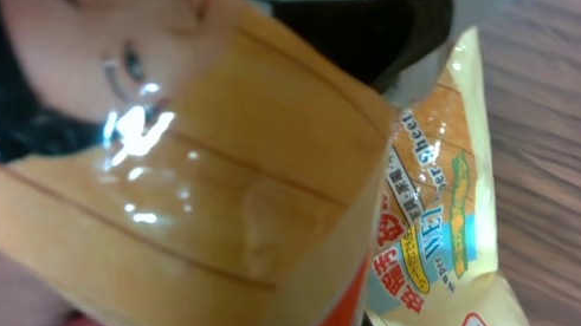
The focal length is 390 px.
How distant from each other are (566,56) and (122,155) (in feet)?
0.466

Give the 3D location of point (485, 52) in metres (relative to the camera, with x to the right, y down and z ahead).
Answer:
(0.068, -0.039, 0.129)

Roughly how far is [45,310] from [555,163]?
26.8cm

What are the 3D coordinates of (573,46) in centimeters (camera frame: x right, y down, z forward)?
(9.6, -3.9, 12.3)

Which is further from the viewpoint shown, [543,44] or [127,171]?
[543,44]

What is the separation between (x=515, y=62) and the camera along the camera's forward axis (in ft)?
0.421

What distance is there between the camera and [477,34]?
12.7 centimetres

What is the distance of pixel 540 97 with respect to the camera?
5.17 inches

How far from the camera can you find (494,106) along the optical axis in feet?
0.445

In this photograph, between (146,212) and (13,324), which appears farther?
(13,324)

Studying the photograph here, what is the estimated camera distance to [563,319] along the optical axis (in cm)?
16.6

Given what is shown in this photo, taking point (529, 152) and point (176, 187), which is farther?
point (529, 152)

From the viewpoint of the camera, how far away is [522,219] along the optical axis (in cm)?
15.1

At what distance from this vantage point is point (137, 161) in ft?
0.167

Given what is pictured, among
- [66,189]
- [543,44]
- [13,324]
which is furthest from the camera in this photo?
[13,324]

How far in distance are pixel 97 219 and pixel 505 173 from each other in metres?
0.143

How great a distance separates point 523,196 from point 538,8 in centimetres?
7.0

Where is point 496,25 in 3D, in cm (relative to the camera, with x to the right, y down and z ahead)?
(7.0, -4.7, 12.5)

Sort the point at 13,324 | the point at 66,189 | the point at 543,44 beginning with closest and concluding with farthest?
the point at 66,189
the point at 543,44
the point at 13,324

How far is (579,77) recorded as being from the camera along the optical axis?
126 mm

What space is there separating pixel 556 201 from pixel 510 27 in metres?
0.071

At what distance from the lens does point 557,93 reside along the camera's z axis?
13.0 cm

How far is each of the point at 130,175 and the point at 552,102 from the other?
0.465 ft
